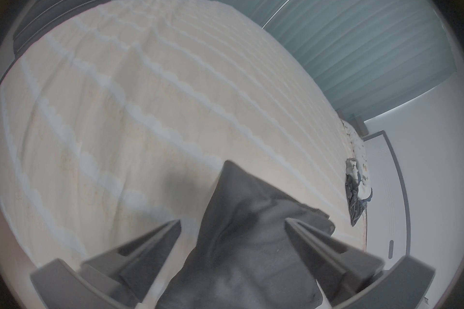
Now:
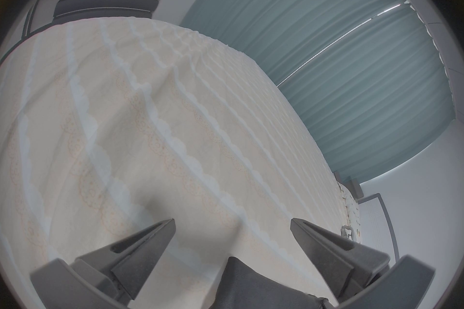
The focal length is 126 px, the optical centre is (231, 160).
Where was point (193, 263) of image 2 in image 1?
[196, 151]
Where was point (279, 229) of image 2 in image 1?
[273, 137]
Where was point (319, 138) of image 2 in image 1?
[318, 75]
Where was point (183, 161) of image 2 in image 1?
[176, 83]
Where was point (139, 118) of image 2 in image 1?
[136, 64]
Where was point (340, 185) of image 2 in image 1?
[343, 122]
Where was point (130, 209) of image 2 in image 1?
[142, 116]
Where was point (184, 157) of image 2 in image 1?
[177, 81]
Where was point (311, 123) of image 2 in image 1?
[307, 60]
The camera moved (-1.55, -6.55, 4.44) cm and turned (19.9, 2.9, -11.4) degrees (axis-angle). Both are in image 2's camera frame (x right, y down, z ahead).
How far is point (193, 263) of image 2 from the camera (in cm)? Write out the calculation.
Same point in image 1: (196, 151)
Lens distortion: too large to triangulate
Depth by eye ≈ 9.4 cm
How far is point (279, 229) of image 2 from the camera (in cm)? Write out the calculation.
Same point in image 1: (273, 137)
Lens distortion: too large to triangulate
Depth by eye ≈ 19.1 cm
